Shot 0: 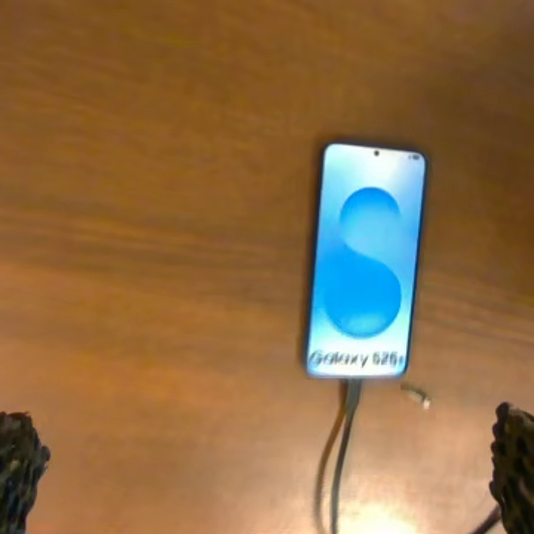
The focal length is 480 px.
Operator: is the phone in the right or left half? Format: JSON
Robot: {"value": "right"}
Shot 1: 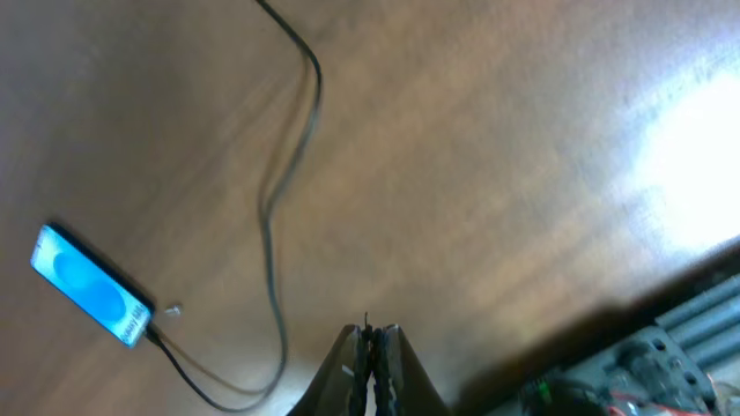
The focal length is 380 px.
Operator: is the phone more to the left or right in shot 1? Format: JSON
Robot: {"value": "left"}
